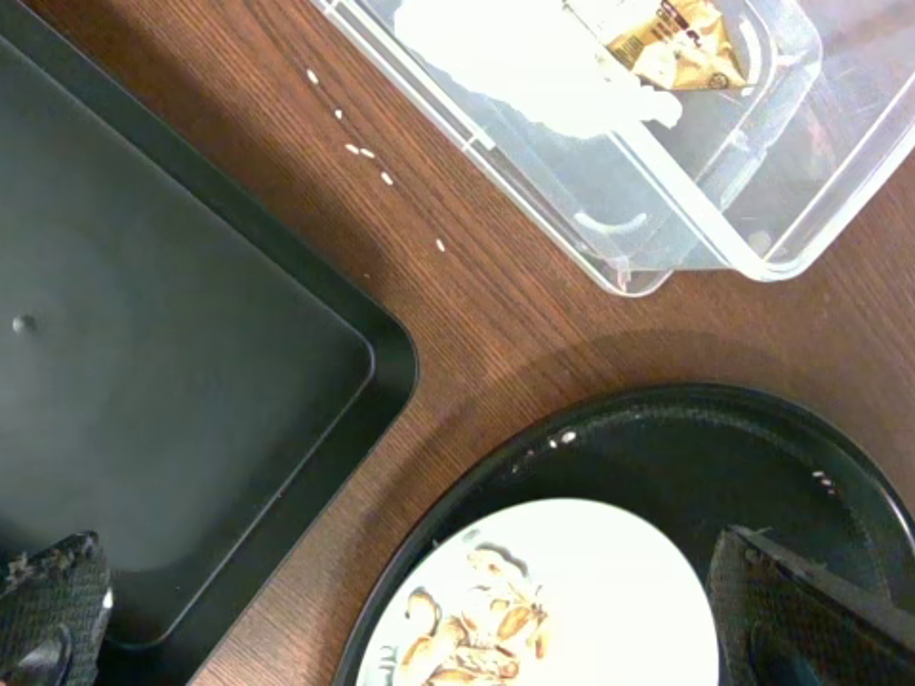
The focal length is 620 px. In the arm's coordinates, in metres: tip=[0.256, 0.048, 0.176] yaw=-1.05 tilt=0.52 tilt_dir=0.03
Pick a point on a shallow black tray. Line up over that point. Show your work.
Shallow black tray: pixel (98, 361)
Where the gripper would land: (303, 418)
Offset right in the picture ~ -0.084 m
Offset up in the picture ~ 0.025 m
Picture right, in the arm's axes = (cos(yaw), sin(yaw)) = (cos(-1.05), sin(-1.05)) = (0.498, -0.867)
Picture up, in the arm's axes = (-sin(yaw), cos(yaw)) = (0.867, 0.498)
Move = offset right * picture right + offset up * picture up = -0.084 * (0.498, -0.867) + 0.025 * (0.867, 0.498) = (-0.020, 0.085) m
Target = tip + move = (0.256, 0.048) + (-0.020, 0.085) = (0.236, 0.133) m
Distance to move = sqrt((-0.020)**2 + 0.085**2) = 0.087 m
Already lined up (within 0.02 m)? 0.087 >= 0.02, so no
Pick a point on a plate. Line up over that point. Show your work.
Plate: pixel (601, 574)
Where the gripper would land: (303, 418)
Offset right in the picture ~ 0.149 m
Offset up in the picture ~ -0.081 m
Picture right, in the arm's axes = (cos(yaw), sin(yaw)) = (cos(-1.05), sin(-1.05)) = (0.498, -0.867)
Picture up, in the arm's axes = (-sin(yaw), cos(yaw)) = (0.867, 0.498)
Move = offset right * picture right + offset up * picture up = 0.149 * (0.498, -0.867) + (-0.081) * (0.867, 0.498) = (0.004, -0.170) m
Target = tip + move = (0.256, 0.048) + (0.004, -0.170) = (0.260, -0.122) m
Distance to move = sqrt(0.004**2 + (-0.170)**2) = 0.170 m
Already lined up (within 0.02 m)? 0.170 >= 0.02, so no
